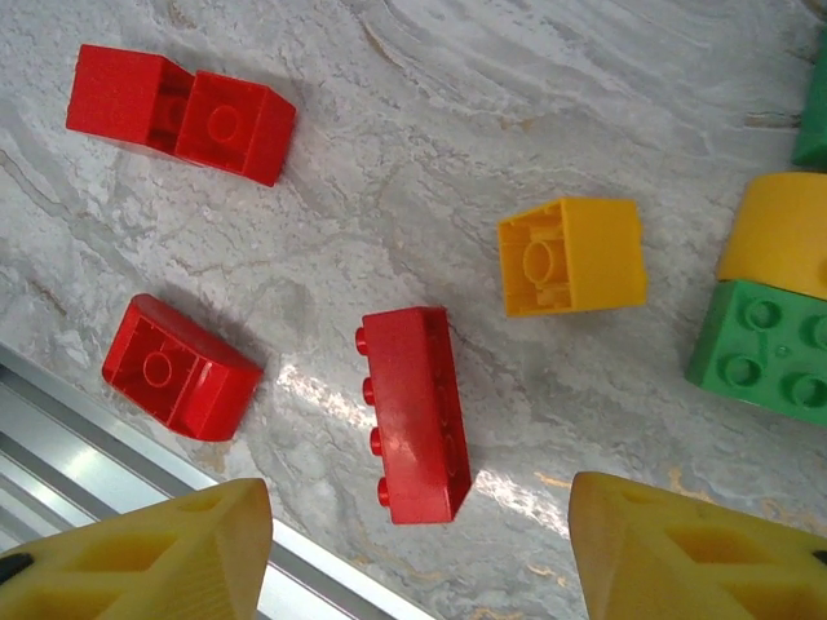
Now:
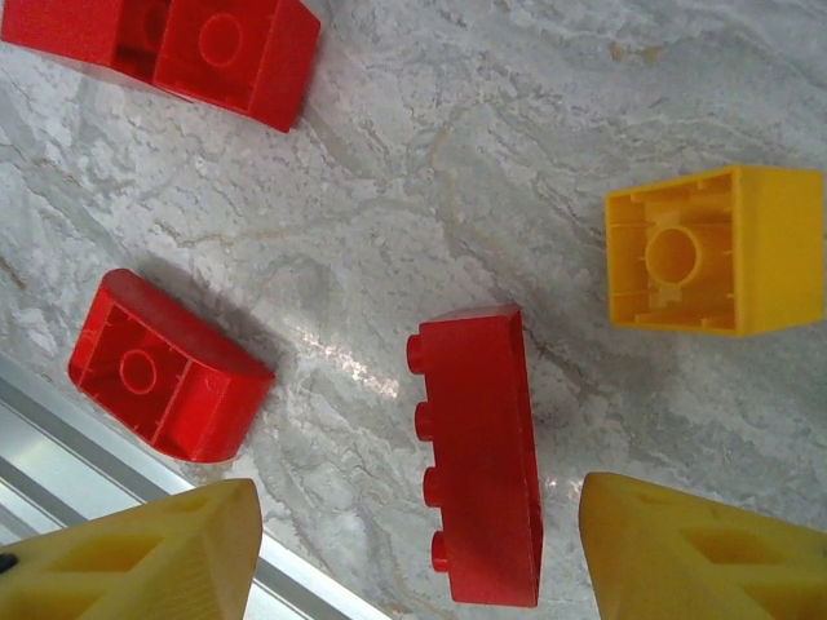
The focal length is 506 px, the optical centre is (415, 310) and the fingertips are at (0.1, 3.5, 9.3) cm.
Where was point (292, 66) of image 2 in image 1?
[275, 139]
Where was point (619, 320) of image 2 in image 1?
[511, 312]
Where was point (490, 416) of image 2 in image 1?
[413, 381]
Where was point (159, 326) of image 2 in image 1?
[175, 332]
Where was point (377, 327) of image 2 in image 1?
[341, 330]
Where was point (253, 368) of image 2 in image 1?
[247, 365]
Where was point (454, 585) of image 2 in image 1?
[393, 513]
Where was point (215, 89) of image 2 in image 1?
[218, 157]
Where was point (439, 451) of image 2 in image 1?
[380, 413]
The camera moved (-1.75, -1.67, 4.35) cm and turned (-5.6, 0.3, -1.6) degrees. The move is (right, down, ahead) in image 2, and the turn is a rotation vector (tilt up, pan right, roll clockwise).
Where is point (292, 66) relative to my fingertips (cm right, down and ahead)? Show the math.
In image 1: (275, 139)
Lens distortion: small
Without the rotation = (275, 139) rotated by (5.6, -0.3, 1.6) degrees = (272, 77)
Parallax in x = 272 - 292 = -20 px
Pixels from centre = 272 - 415 = -143 px
Depth = (focal length * move right - pixels from centre * move ahead) / parallax = (506 * (-1.75) - (-143) * 4.35) / (-20) = (-885.5 - (-622.05)) / (-20) = -263.45 / (-20) = 13.2 cm
Right of the camera = (x - centre x) * depth / focal length = (292 - 415) * 13.2 / 506 = -3.2 cm
Down from the camera = (y - centre y) * depth / focal length = (66 - 310) * 13.2 / 506 = -6.4 cm
Offset = (right, down, depth) - fingertips = (-3.2, -6.4, 13.2) - (0.1, 3.5, 9.3) = (-3.3, -9.9, 3.9) cm
Would the fingertips close on that exact spot? no
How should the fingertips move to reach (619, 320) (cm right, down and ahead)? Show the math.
In image 1: (511, 312)
Lens distortion: small
Without the rotation = (511, 312) rotated by (5.6, -0.3, 1.6) degrees = (509, 265)
Parallax in x = 509 - 619 = -110 px
Pixels from centre = 509 - 415 = 94 px
Depth = (focal length * move right - pixels from centre * move ahead) / parallax = (506 * (-1.75) - 94 * 4.35) / (-110) = (-885.5 - 408.9) / (-110) = -1294.4 / (-110) = 11.8 cm
Right of the camera = (x - centre x) * depth / focal length = (619 - 415) * 11.8 / 506 = 4.8 cm
Down from the camera = (y - centre y) * depth / focal length = (320 - 310) * 11.8 / 506 = 0.2 cm
Offset = (right, down, depth) - fingertips = (4.8, 0.2, 11.8) - (0.1, 3.5, 9.3) = (4.7, -3.3, 2.5) cm
Would the fingertips close on that exact spot? no
